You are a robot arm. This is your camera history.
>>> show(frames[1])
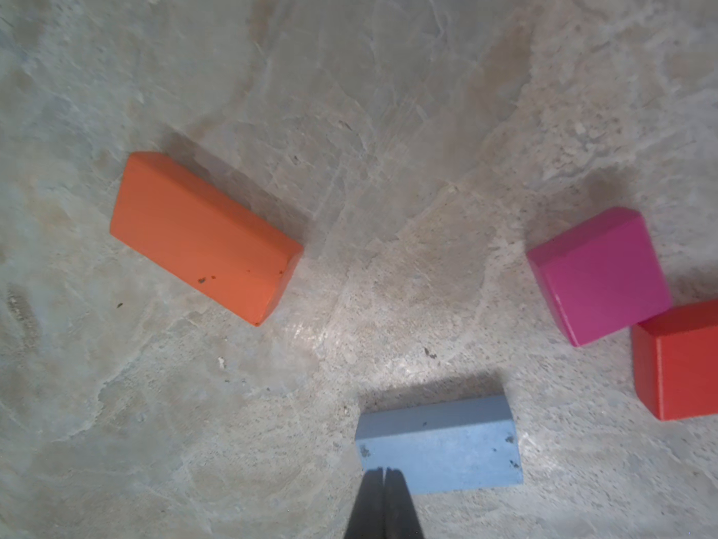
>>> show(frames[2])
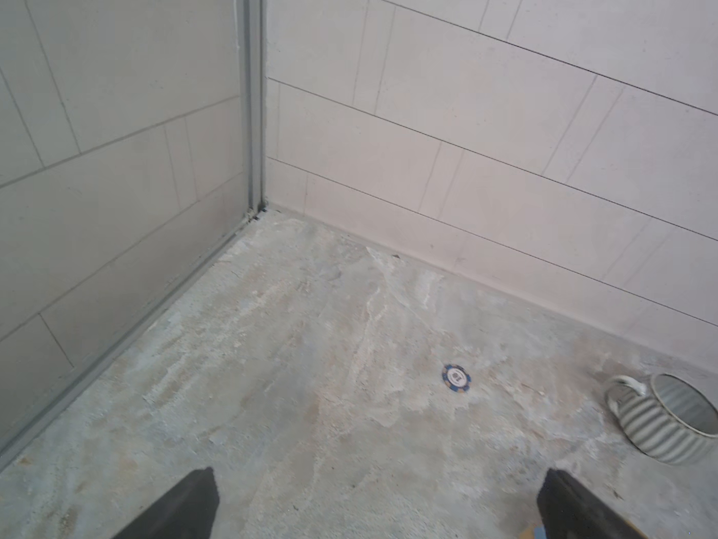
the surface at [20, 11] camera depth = 29 cm
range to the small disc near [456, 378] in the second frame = 45 cm
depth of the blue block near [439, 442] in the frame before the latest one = 12 cm
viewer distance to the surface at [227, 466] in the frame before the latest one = 17 cm
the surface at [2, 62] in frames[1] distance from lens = 13 cm
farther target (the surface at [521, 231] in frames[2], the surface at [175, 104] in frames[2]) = The surface at [521, 231] in frames[2]
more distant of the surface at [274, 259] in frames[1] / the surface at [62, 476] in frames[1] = The surface at [62, 476] in frames[1]
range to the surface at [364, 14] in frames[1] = 11 cm
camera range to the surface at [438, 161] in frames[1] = 11 cm
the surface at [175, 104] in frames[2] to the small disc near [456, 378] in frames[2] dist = 49 cm
